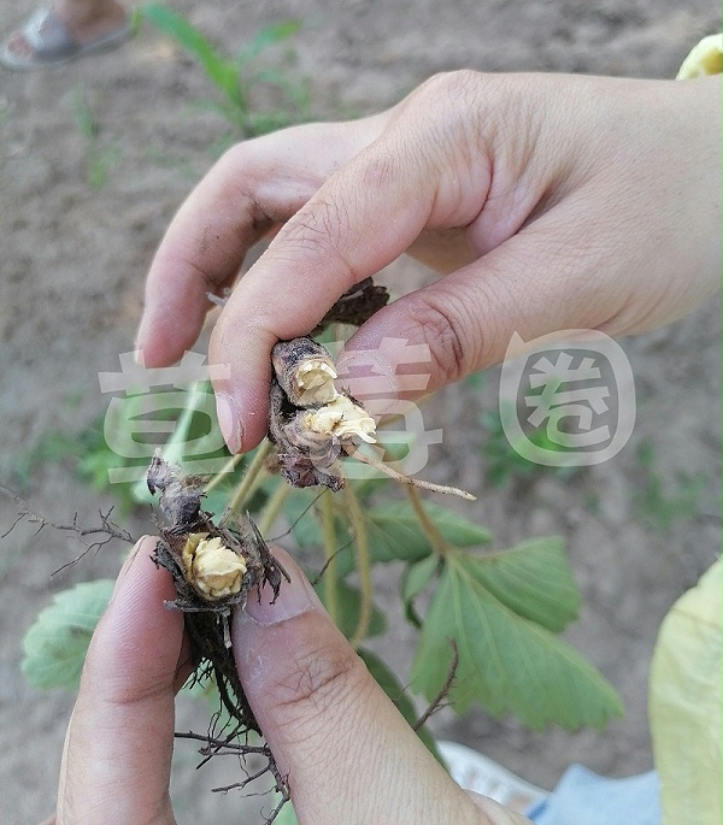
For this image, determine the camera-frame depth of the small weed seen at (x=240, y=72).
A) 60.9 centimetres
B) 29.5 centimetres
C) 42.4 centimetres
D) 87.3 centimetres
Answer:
D
